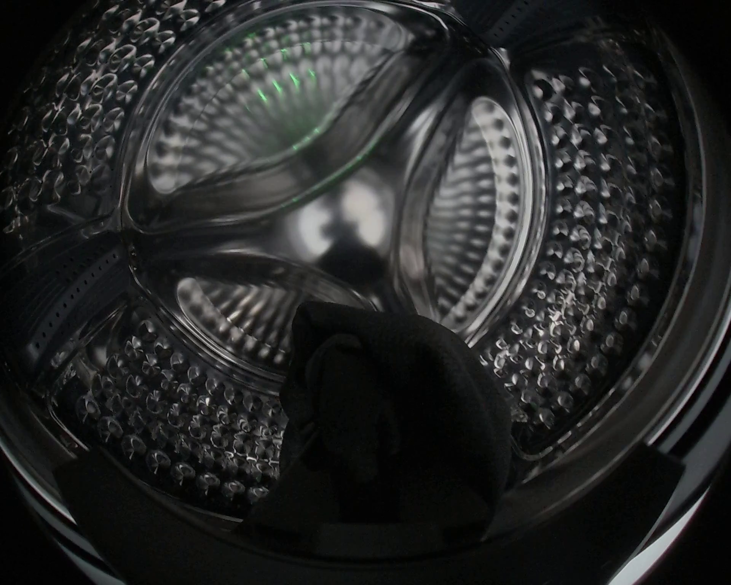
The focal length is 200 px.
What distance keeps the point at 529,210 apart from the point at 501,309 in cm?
14.1

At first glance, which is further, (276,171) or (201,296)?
(201,296)

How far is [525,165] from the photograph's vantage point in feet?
0.56

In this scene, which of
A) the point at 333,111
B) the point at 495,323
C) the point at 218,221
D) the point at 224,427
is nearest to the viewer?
the point at 333,111

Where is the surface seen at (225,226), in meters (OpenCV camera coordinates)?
(-0.119, -0.056, 0.143)

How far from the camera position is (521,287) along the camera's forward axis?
228mm

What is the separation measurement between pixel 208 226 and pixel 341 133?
0.14 meters

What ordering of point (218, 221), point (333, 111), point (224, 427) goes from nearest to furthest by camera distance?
point (333, 111) < point (218, 221) < point (224, 427)

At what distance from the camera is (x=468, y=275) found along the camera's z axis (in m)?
0.24

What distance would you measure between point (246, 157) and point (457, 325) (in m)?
0.31

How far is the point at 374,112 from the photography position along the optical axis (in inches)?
4.52

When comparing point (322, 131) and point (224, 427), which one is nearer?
point (322, 131)

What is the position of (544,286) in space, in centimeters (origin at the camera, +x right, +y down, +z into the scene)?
(22.8, -0.7, 19.7)

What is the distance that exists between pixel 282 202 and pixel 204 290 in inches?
6.05

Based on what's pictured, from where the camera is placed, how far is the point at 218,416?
0.18 m

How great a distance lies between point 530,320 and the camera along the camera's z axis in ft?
0.68

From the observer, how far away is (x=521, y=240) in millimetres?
214

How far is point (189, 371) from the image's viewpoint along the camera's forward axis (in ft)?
0.60

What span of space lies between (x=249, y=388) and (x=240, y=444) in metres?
0.08

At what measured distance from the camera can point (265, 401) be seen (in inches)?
9.28

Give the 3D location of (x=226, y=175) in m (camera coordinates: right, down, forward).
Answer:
(-0.113, -0.096, 0.127)

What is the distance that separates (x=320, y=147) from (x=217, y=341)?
256 mm

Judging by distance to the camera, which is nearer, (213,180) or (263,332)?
(213,180)
